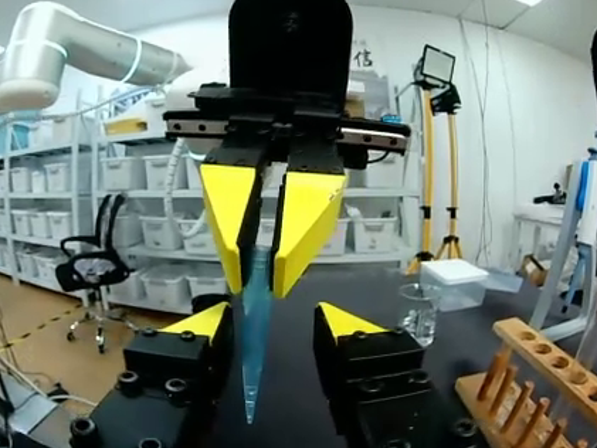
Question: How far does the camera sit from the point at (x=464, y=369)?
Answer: roughly 314 millimeters

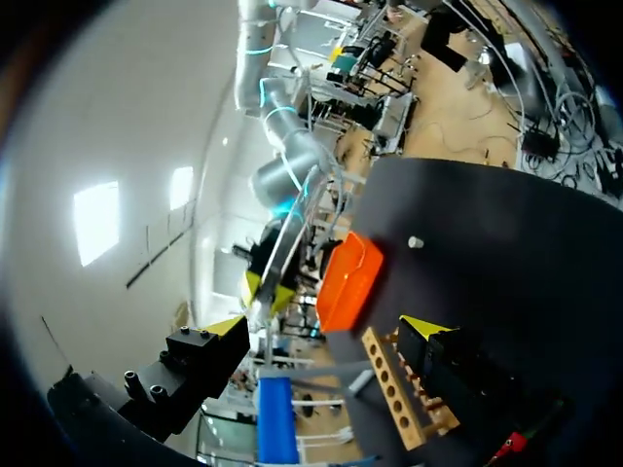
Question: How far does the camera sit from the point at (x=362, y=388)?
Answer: roughly 439 millimeters

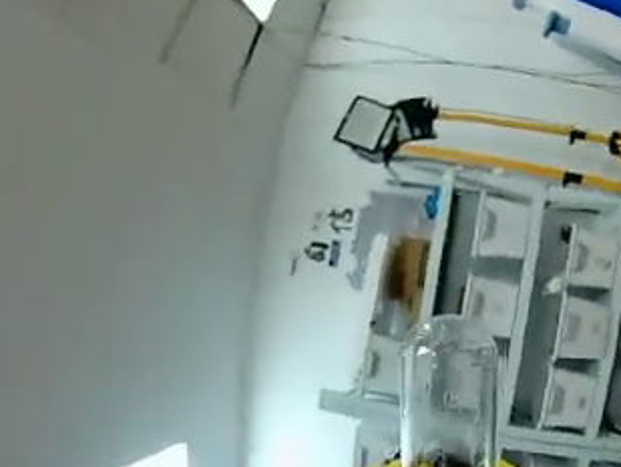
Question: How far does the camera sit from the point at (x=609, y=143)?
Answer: roughly 1600 millimeters

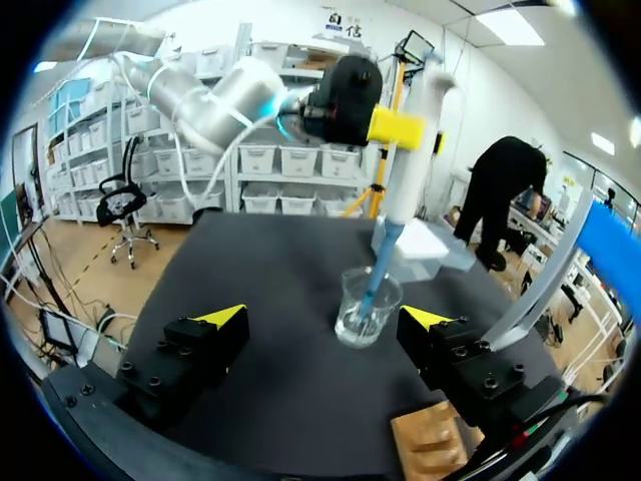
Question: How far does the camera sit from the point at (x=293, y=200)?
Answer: roughly 1701 millimeters

